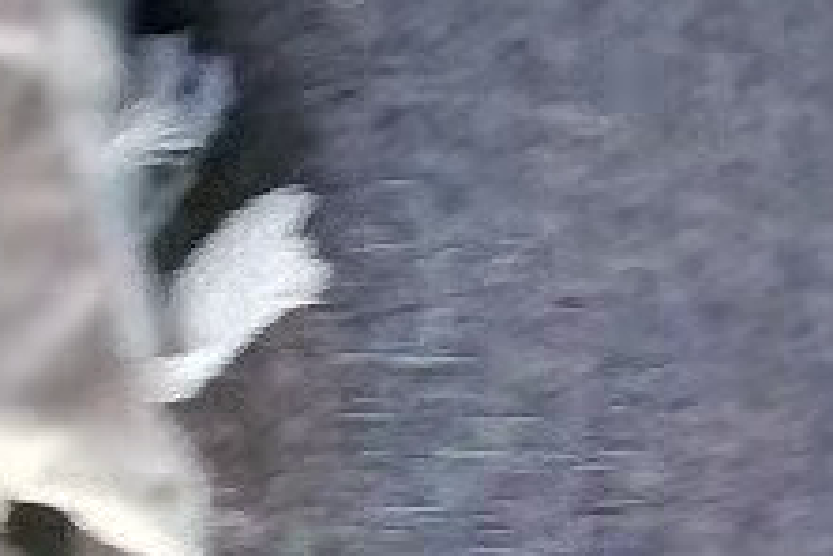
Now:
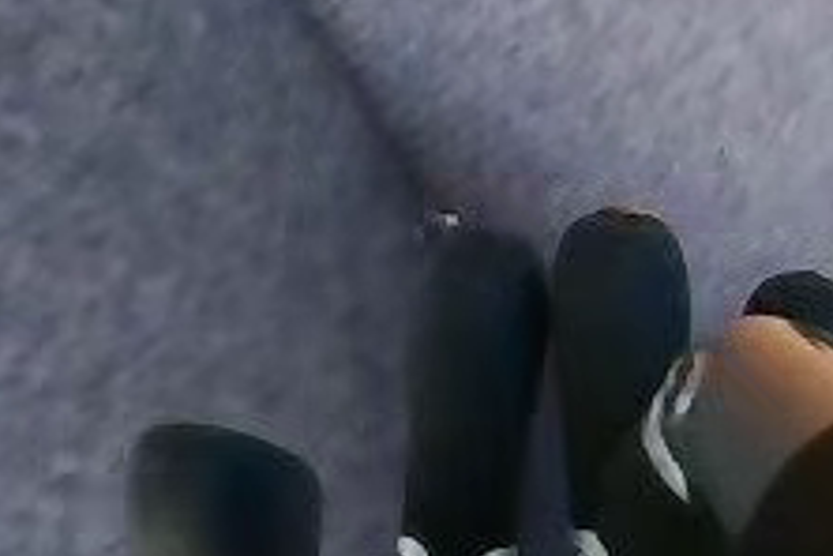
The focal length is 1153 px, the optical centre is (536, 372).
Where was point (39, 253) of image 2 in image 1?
out of view
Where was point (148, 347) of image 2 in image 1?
out of view
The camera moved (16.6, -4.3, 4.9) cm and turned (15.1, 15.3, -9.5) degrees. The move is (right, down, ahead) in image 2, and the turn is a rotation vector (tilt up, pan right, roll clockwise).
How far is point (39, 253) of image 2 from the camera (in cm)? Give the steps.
In image 1: out of view, so can't triangulate
Depth ≈ 37.3 cm
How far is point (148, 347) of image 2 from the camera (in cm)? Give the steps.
In image 1: out of view, so can't triangulate
Depth ≈ 41.8 cm
